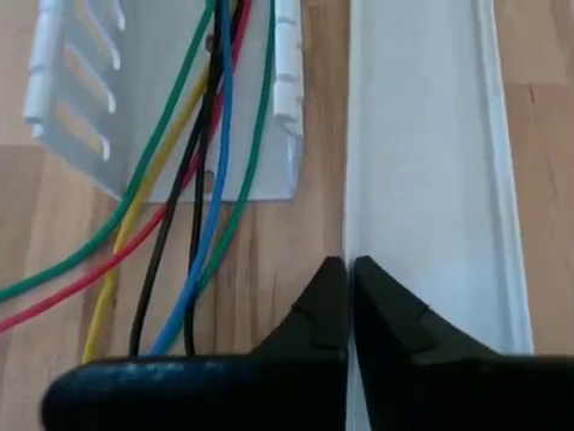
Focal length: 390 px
the flat white cover strip near (425, 180) camera distance ... 11.2 centimeters
distance camera to the duct near (348, 228) ... 11.2 centimeters
depth to the surface at (162, 187) ... 12.1 centimeters
